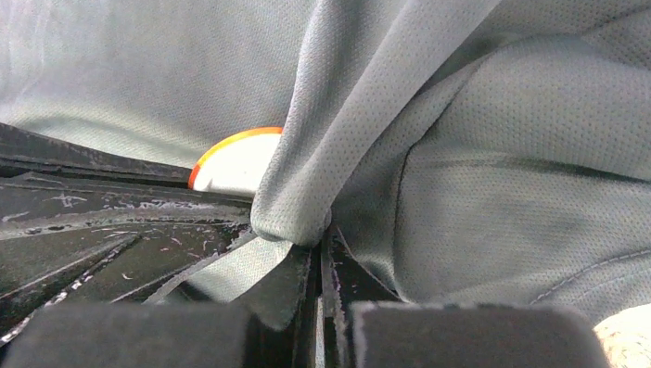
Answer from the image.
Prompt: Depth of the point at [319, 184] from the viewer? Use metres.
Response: That's 0.102 m.

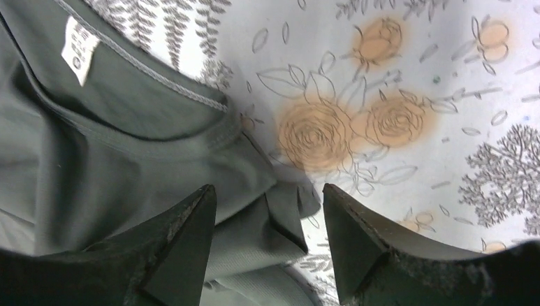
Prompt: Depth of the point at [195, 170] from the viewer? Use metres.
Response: That's 0.170 m.

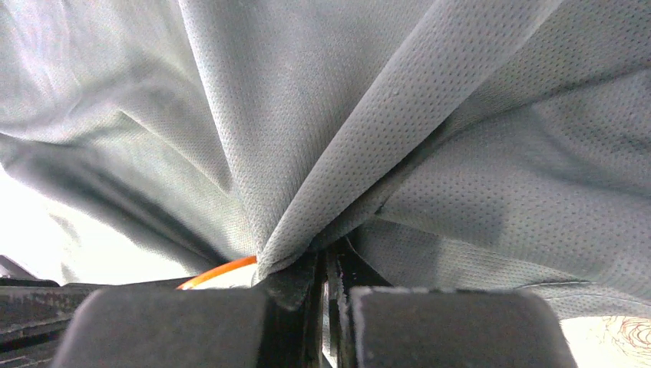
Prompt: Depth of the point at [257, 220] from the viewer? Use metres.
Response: That's 0.107 m.

